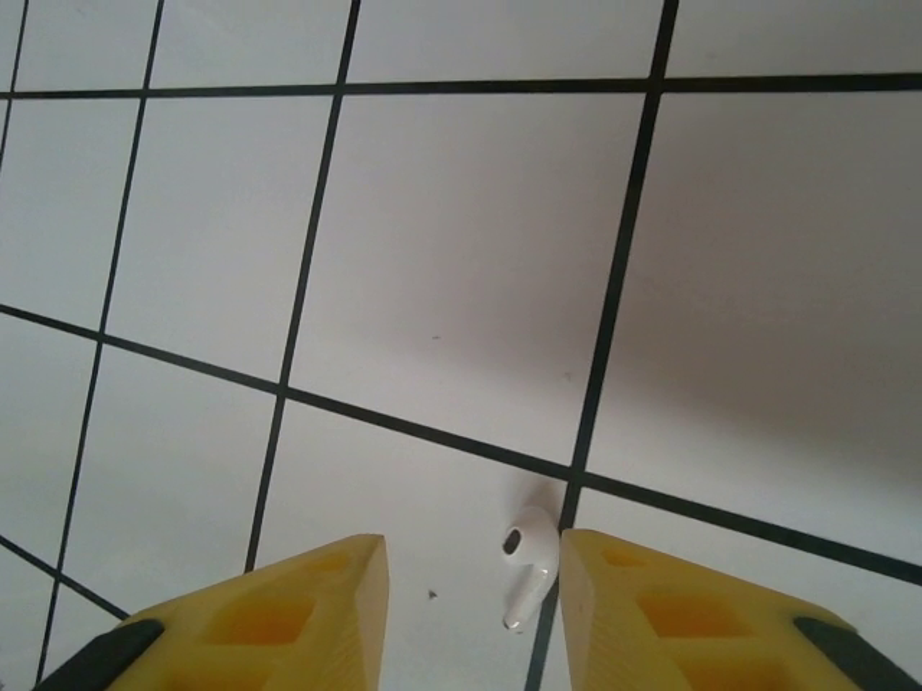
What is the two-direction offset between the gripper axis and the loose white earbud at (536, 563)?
Move 17 mm to the right and 41 mm down.
